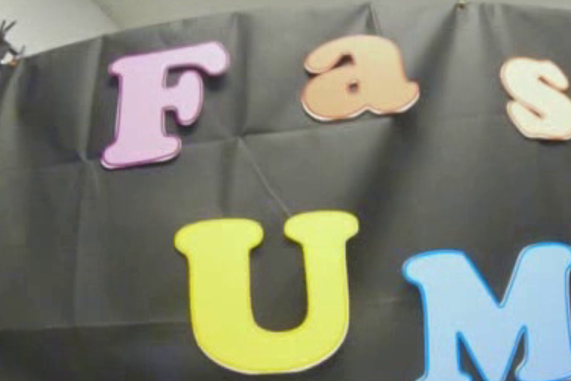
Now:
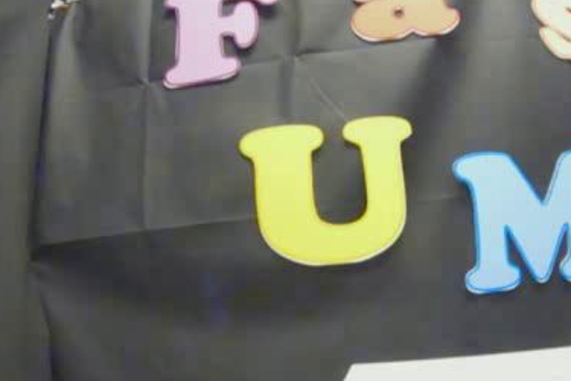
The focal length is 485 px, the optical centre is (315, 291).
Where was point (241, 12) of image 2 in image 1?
[186, 83]
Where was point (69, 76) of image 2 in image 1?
[9, 148]
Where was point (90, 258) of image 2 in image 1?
[22, 350]
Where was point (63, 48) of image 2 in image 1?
[5, 113]
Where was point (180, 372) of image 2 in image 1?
out of view
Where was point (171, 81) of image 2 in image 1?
[108, 160]
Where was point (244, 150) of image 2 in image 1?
[179, 245]
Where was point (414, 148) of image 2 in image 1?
[362, 246]
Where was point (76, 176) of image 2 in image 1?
[9, 260]
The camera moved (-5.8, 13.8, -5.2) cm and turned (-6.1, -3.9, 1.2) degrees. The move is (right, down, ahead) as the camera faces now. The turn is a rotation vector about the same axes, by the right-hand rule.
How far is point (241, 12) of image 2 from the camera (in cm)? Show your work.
Match in image 1: (186, 83)
Lens distortion: too large to triangulate
Depth ≈ 104.0 cm
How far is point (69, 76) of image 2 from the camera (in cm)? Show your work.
Match in image 1: (9, 148)
Lens distortion: too large to triangulate
Depth ≈ 100.8 cm
